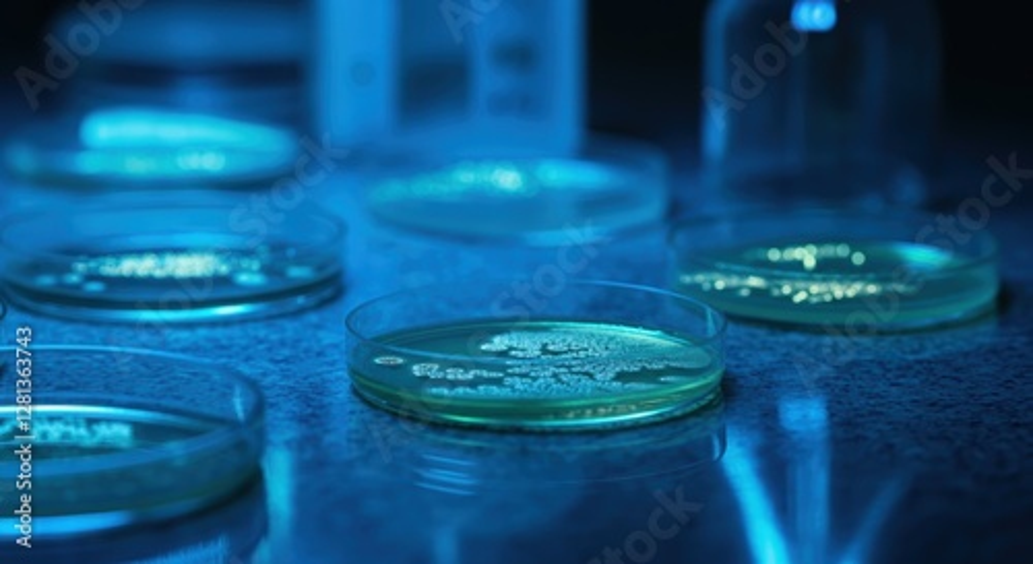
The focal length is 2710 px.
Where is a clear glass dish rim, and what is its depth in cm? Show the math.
Position in the image: (436, 288)
Opposite edges: (346, 325), (722, 317)
Apparent span = sqrt((722 - 346)**2 + (325 - 317)**2) = 376 px
Physical span ~ 9.0 cm
Depth = focal length * physical span / apparent span = 2710 * 9.0 / 376 = 64.9 cm
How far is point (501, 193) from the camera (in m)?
0.842
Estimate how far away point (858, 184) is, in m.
0.841
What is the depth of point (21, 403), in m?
0.604
